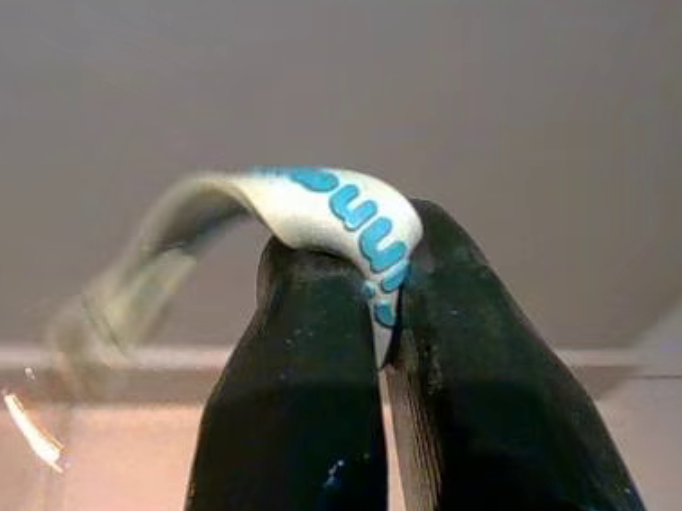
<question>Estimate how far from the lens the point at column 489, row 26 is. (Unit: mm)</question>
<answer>414 millimeters.</answer>
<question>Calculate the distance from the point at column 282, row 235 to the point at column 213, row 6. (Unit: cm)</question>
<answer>33.5 centimeters.</answer>
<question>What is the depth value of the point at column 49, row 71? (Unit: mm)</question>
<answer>412 millimeters.</answer>
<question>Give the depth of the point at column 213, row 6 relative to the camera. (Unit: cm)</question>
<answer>38.3 centimeters.</answer>
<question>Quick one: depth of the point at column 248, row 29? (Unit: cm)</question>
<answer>39.9 centimeters.</answer>
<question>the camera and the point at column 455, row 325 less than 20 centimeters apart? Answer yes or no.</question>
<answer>Yes.</answer>
